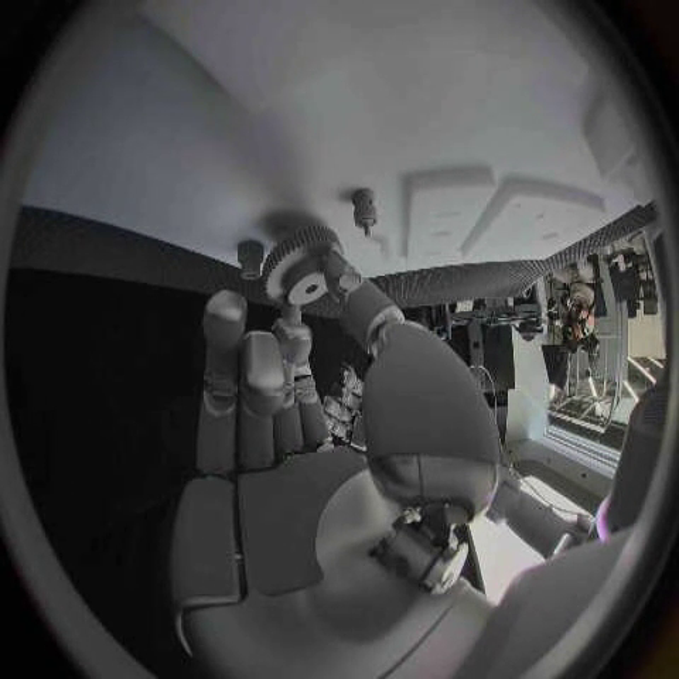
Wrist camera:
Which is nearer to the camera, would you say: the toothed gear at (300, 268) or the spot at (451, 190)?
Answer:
spot at (451, 190)
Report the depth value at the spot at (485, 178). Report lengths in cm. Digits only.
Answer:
7.0
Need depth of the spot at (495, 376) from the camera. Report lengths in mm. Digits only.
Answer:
814
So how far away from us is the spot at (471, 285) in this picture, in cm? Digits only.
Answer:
33.0
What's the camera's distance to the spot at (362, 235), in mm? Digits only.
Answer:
148
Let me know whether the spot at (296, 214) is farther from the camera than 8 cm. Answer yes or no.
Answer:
yes
